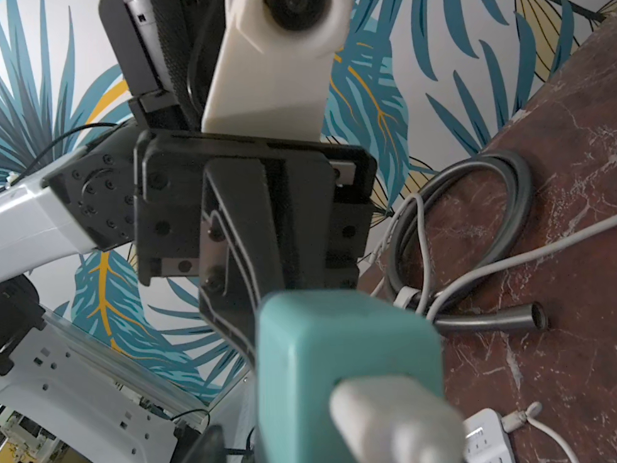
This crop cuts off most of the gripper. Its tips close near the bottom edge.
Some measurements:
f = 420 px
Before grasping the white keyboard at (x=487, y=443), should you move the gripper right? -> yep
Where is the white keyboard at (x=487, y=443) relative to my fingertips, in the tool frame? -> 12.5 centimetres to the right, 20.6 centimetres down, 14.9 centimetres forward
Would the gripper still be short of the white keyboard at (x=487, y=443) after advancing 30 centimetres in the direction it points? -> nope
